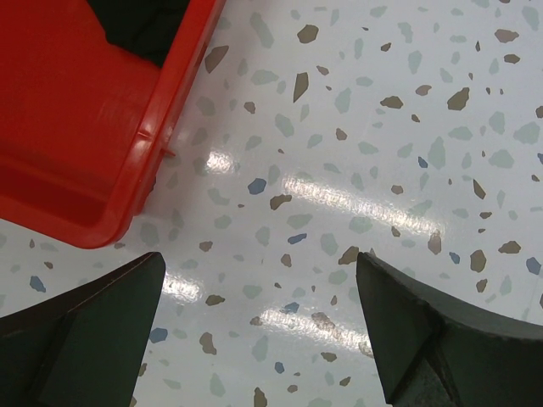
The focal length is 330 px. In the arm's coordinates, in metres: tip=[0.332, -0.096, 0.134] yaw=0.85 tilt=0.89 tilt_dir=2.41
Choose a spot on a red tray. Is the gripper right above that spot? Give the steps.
Red tray: pixel (91, 112)
Spot straight below the gripper: (261, 243)
Offset right in the image ~ -0.138 m
Offset up in the image ~ 0.104 m
Image right, in the arm's axes = (cos(yaw), sin(yaw)) = (cos(0.85), sin(0.85)) = (0.660, 0.751)
Image up, in the arm's axes = (-sin(yaw), cos(yaw)) = (-0.751, 0.660)
Move = offset right * image right + offset up * image up = -0.138 * (0.660, 0.751) + 0.104 * (-0.751, 0.660) = (-0.169, -0.035) m
New position = tip + move = (0.332, -0.096) + (-0.169, -0.035) = (0.163, -0.131) m
Length of the move = sqrt((-0.169)**2 + (-0.035)**2) = 0.173 m
Lined up (within 0.02 m)? 0.173 >= 0.02, so no
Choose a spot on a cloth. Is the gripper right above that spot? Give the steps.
Cloth: pixel (140, 25)
Spot straight below the gripper: (261, 243)
Offset right in the image ~ -0.091 m
Offset up in the image ~ 0.162 m
Image right, in the arm's axes = (cos(yaw), sin(yaw)) = (cos(0.85), sin(0.85)) = (0.660, 0.751)
Image up, in the arm's axes = (-sin(yaw), cos(yaw)) = (-0.751, 0.660)
Move = offset right * image right + offset up * image up = -0.091 * (0.660, 0.751) + 0.162 * (-0.751, 0.660) = (-0.182, 0.039) m
New position = tip + move = (0.332, -0.096) + (-0.182, 0.039) = (0.150, -0.057) m
Length of the move = sqrt((-0.182)**2 + 0.039**2) = 0.186 m
Lined up (within 0.02 m)? 0.186 >= 0.02, so no
